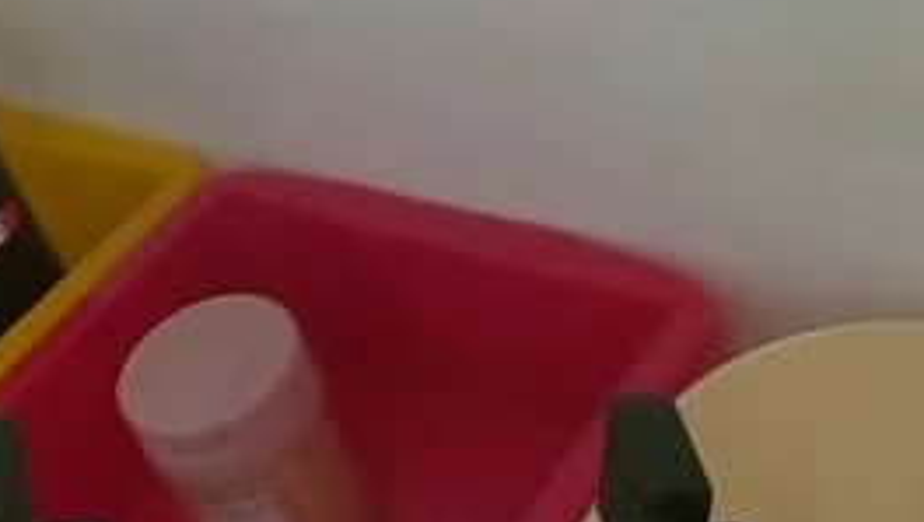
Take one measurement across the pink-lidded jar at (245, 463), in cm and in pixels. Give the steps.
Real size ≈ 4.4 cm
Endpoints: (178, 497), (332, 420)
Apparent size = √((332 − 178)² + (497 − 420)²) = 172 px
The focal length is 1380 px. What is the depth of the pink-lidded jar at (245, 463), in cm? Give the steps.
Depth = focal length × real size / apparent size = 1380 × 4.4 / 172 = 35.3 cm
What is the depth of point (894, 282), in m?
0.316
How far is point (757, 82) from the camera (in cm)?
30.7
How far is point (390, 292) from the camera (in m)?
0.419
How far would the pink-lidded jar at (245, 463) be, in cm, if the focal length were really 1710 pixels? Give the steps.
Depth = focal length × real size / apparent size = 1710 × 4.4 / 172 = 43.7 cm
